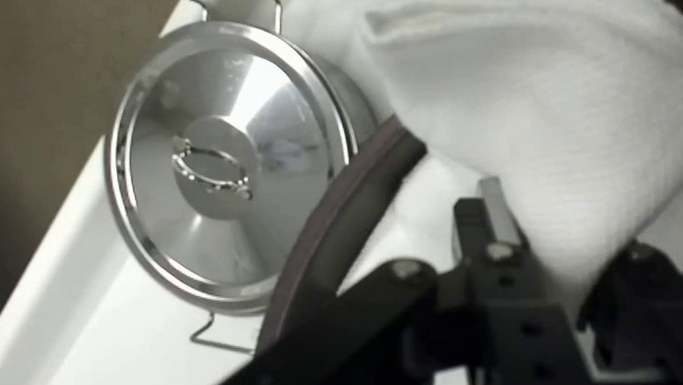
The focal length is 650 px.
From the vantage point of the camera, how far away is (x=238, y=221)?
230mm

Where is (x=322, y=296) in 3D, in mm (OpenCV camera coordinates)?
(-6, 33, 209)

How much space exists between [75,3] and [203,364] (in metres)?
1.285

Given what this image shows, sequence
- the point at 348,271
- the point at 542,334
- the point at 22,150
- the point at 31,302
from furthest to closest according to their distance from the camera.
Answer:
the point at 22,150
the point at 31,302
the point at 348,271
the point at 542,334

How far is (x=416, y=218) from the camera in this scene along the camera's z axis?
176 mm

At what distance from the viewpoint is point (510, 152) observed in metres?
0.143

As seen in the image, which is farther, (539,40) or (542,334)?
(539,40)

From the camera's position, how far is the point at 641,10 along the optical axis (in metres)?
0.130

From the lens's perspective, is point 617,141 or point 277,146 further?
point 277,146

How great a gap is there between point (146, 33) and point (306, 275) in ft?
4.017

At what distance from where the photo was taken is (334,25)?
24.5cm

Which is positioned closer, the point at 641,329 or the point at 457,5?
the point at 641,329

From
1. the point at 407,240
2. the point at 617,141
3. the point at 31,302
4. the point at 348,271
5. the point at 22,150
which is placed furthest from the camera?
the point at 22,150

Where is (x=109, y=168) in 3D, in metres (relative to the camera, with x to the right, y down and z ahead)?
(-0.087, -0.009, 0.255)

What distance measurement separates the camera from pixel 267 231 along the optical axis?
225 millimetres

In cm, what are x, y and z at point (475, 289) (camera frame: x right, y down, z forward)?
(2.3, 1.7, 11.1)

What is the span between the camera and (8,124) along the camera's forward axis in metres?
1.532

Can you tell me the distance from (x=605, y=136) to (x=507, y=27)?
3.0cm

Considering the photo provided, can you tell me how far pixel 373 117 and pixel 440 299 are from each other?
0.406 ft

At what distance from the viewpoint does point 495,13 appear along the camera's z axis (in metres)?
0.134

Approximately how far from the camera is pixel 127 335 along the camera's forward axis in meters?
0.316

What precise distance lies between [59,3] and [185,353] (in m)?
1.312

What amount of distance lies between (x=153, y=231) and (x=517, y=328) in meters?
0.180
